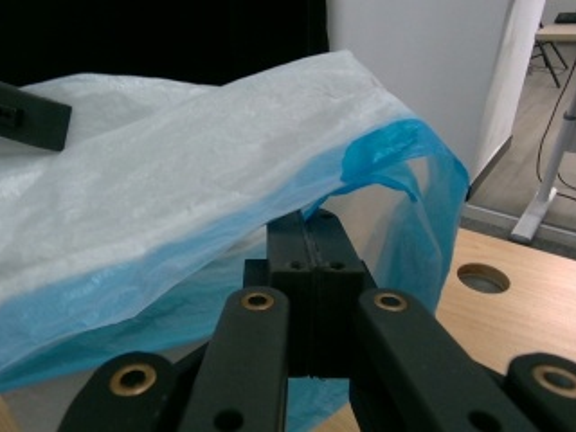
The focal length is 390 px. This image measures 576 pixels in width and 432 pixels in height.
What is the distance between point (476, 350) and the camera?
33.9 centimetres

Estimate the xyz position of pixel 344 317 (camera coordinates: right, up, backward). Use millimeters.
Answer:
(11, -21, -80)

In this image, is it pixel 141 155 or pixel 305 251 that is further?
pixel 141 155

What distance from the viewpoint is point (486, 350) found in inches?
13.29

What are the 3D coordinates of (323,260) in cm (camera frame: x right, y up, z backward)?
(0.7, -0.9, -8.4)

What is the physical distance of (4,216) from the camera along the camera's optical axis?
0.501 feet

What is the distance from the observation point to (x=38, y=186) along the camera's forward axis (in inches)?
6.34

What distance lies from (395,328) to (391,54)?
184.7 cm

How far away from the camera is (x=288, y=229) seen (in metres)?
0.105

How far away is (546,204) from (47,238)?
191.9cm

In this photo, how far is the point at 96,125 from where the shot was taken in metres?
0.175

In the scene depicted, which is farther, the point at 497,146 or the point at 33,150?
the point at 497,146

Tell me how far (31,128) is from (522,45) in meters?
2.126

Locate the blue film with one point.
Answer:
[387, 150]

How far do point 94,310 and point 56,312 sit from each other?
1.4cm

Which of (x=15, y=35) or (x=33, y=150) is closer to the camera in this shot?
(x=33, y=150)

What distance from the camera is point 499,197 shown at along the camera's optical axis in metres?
1.804

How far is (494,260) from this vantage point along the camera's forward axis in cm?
44.4
